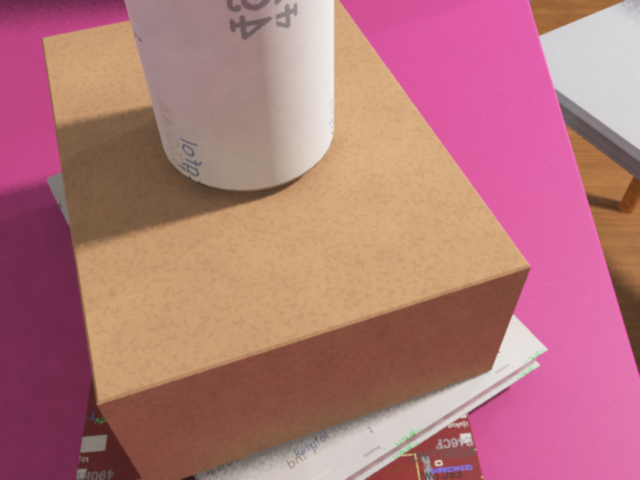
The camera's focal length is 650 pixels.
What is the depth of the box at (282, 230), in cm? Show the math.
Actual size: about 14.3 cm
Endpoints: (75, 262), (482, 200)
Size in pixels = sqrt((482 - 75)^2 + (262 - 200)^2) = 412 px
Distance from the camera = focal length * actual size / size in pixels = 650 * 14.3 / 412 = 22.6 cm
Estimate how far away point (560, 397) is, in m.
0.289
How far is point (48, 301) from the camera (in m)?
0.326
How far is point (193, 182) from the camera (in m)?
0.242
